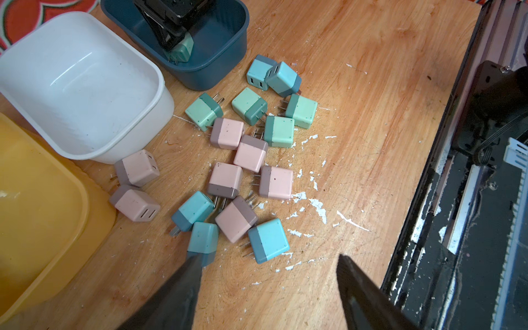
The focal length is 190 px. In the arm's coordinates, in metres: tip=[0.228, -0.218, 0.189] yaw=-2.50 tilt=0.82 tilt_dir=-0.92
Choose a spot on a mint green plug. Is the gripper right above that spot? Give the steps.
Mint green plug: pixel (279, 125)
Where the gripper would land: (267, 245)
Offset right in the image ≈ 0.018 m
Offset up in the image ≈ 0.158 m
Image right, in the arm's axes = (cos(yaw), sin(yaw)) = (cos(-2.50), sin(-2.50)) = (-0.801, -0.598)
Image up, in the arm's axes = (-sin(yaw), cos(yaw)) = (0.598, -0.801)
Move = offset right * image right + offset up * image up = 0.018 * (-0.801, -0.598) + 0.158 * (0.598, -0.801) = (0.080, -0.137) m
Target = tip + move = (0.228, -0.218) + (0.080, -0.137) = (0.308, -0.355) m
Distance to move = sqrt(0.080^2 + (-0.137)^2) = 0.159 m
Lined up (within 0.02 m)? 0.159 >= 0.02, so no
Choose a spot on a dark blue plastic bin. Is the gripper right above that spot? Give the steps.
Dark blue plastic bin: pixel (219, 33)
Where the gripper would land: (267, 245)
Offset right in the image ≈ -0.097 m
Offset up in the image ≈ 0.365 m
Image right, in the arm's axes = (cos(yaw), sin(yaw)) = (cos(-2.50), sin(-2.50)) = (-0.801, -0.598)
Image up, in the arm's axes = (-sin(yaw), cos(yaw)) = (0.598, -0.801)
Move = offset right * image right + offset up * image up = -0.097 * (-0.801, -0.598) + 0.365 * (0.598, -0.801) = (0.296, -0.234) m
Target = tip + move = (0.228, -0.218) + (0.296, -0.234) = (0.524, -0.452) m
Distance to move = sqrt(0.296^2 + (-0.234)^2) = 0.377 m
Lined up (within 0.02 m)? 0.377 >= 0.02, so no
